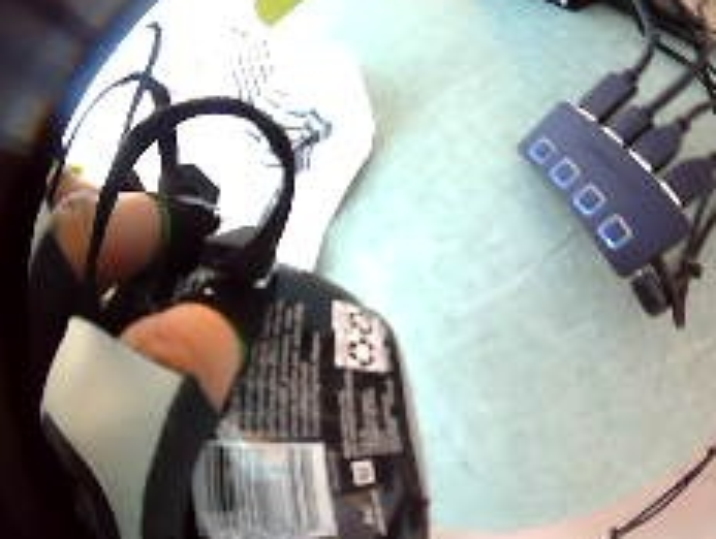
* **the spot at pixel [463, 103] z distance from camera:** 13.9 cm
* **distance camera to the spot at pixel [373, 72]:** 19.1 cm
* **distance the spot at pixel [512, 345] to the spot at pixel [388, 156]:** 15.1 cm
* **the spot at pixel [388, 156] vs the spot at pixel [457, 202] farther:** the spot at pixel [388, 156]
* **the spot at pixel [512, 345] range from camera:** 12.1 cm
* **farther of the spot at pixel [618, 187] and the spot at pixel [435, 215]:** the spot at pixel [435, 215]
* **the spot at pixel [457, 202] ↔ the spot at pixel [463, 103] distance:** 7.4 cm
